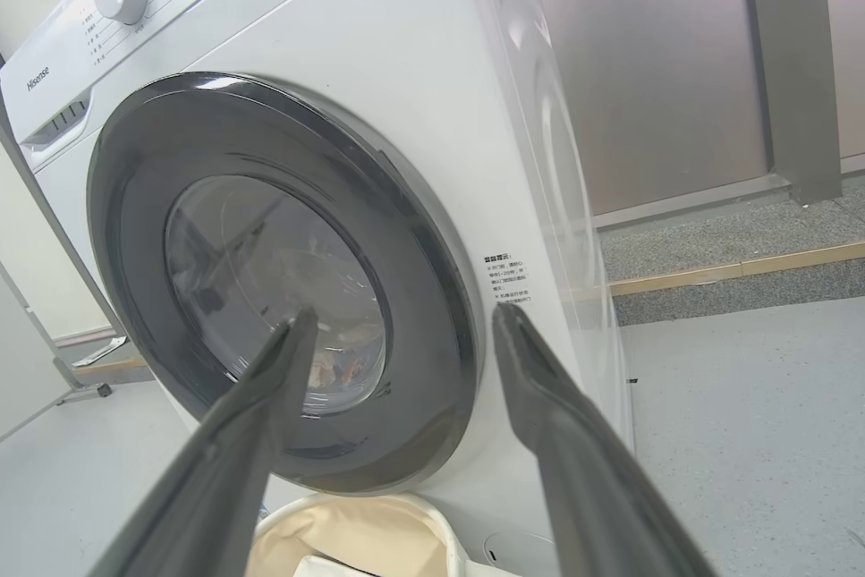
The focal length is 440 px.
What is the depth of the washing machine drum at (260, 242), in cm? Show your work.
Actual size ~ 45.2 cm
Edges: (167, 78), (402, 489)
Apparent size = sqrt((402 - 167)**2 + (489 - 78)**2) = 473 px
Distance = focal length * actual size / apparent size = 440 * 45.2 / 473 = 42.0 cm
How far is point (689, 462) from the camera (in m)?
0.634
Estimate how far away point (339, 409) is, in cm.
51.1
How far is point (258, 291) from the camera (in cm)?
53.0
